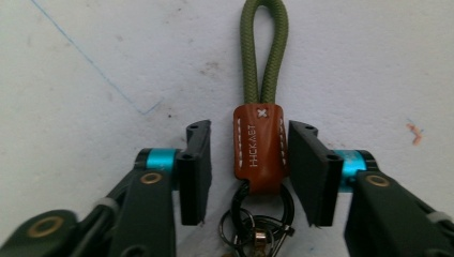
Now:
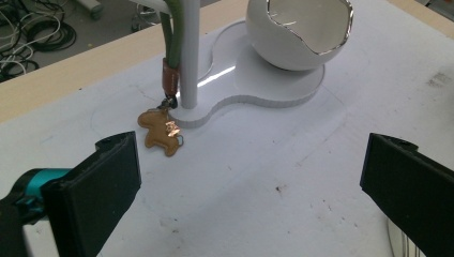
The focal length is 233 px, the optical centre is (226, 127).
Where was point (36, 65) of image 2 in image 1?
out of view
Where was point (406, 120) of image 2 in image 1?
out of view
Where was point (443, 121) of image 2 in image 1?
out of view
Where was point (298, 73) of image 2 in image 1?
out of view
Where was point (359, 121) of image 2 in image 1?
out of view
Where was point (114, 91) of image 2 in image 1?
out of view
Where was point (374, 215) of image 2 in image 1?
out of view
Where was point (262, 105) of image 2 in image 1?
out of view
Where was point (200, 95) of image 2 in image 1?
out of view
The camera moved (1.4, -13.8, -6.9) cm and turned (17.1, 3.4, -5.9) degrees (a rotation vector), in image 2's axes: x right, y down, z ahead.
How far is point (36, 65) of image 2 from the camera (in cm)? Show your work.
Same point in image 1: out of view, so can't triangulate
Depth ~ 107.6 cm
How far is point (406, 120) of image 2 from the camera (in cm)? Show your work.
Same point in image 1: out of view, so can't triangulate
Depth ~ 32.7 cm
